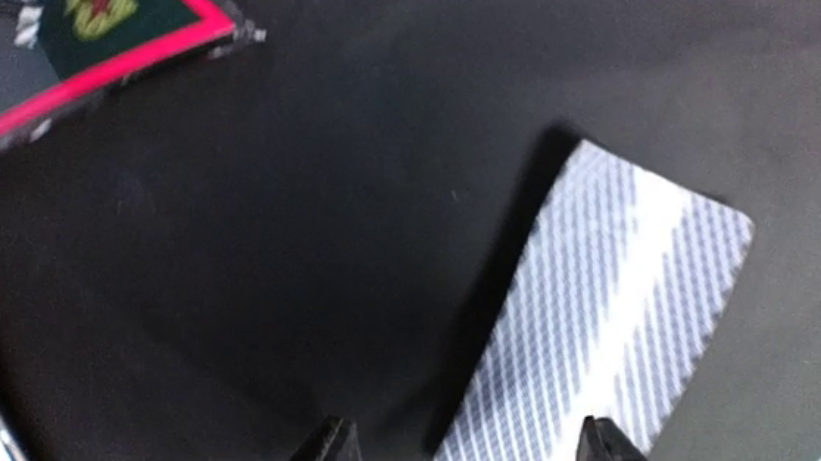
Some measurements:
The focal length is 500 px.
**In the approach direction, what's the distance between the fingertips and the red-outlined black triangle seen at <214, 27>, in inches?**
Still 0.5 in.

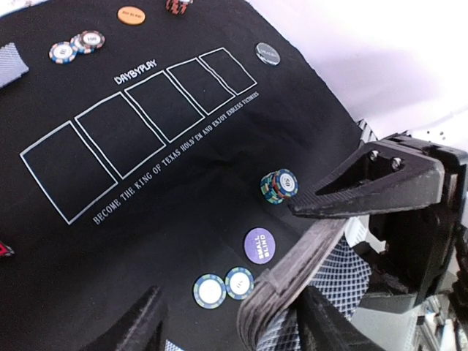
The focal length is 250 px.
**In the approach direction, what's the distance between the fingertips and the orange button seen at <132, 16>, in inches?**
Still 14.1 in.

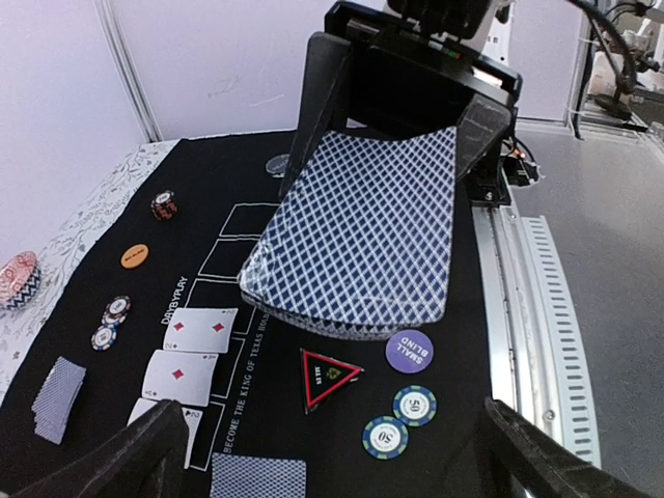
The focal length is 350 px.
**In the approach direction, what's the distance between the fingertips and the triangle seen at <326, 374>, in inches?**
Still 7.0 in.

